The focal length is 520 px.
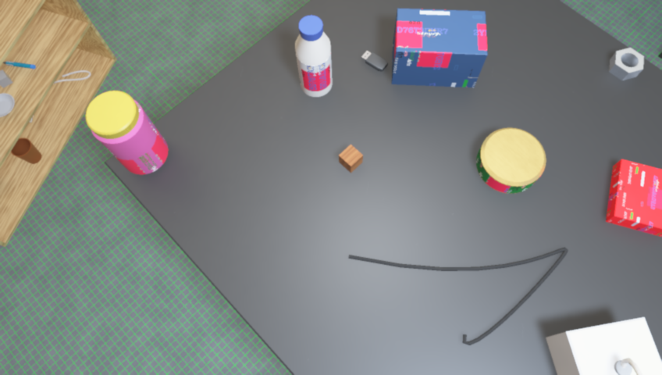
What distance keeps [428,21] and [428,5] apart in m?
0.128

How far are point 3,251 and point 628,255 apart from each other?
1.713 m

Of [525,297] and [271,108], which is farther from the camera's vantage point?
[271,108]

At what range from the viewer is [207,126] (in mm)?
756

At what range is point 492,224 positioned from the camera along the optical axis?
2.265 ft

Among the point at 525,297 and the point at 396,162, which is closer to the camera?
the point at 525,297

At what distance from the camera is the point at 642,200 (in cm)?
67.1

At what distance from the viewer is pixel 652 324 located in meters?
0.638

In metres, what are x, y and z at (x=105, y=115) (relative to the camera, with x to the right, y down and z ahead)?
(-0.270, -0.087, 0.627)

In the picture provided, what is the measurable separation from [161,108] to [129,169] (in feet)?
3.848

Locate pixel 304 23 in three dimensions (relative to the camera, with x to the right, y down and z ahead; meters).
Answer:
(-0.033, -0.206, 0.656)

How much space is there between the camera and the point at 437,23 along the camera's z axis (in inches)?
28.04

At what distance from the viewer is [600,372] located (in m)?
0.558

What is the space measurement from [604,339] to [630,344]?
0.027 m

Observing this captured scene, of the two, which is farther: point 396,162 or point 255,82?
point 255,82

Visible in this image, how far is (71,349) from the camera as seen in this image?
1525 mm

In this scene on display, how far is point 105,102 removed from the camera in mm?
634
